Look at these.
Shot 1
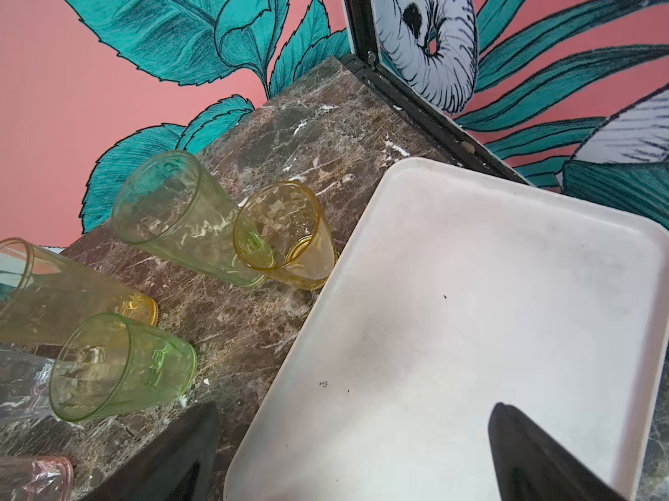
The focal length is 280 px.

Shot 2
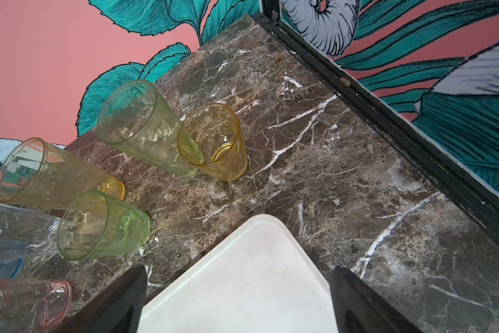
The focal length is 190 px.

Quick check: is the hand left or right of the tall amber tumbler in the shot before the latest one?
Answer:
Right
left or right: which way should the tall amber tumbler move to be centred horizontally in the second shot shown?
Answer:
Right
